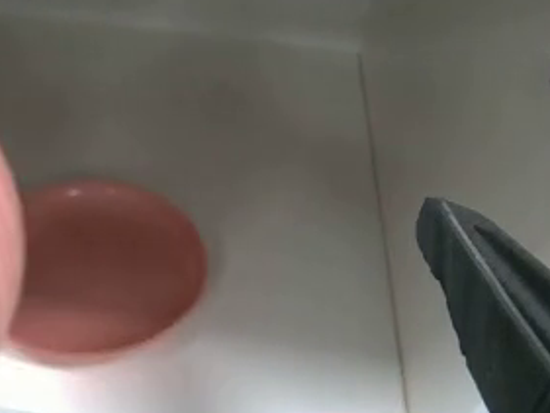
Nearer to camera: the spot at x=171, y=42, or the spot at x=134, y=222? Of the spot at x=171, y=42 and the spot at x=134, y=222, the one in front from the camera's view is the spot at x=134, y=222.
Is the spot at x=51, y=222 nearer the camera than the spot at x=294, y=61, or is it the reverse? In the depth comparison of the spot at x=51, y=222 and the spot at x=294, y=61, the closer one is the spot at x=51, y=222.
which one is more distant the spot at x=339, y=353 or the spot at x=351, y=34 As for the spot at x=339, y=353 and the spot at x=351, y=34, the farther away is the spot at x=351, y=34.
what is distance of the spot at x=263, y=136 to the camera Looking through the camera, the spot at x=263, y=136 is about 24.0 in away.
In the actual world, the spot at x=263, y=136 is how far from the spot at x=171, y=42? The direct distance between the spot at x=263, y=136 and the spot at x=171, y=42 works out to 5.9 in.
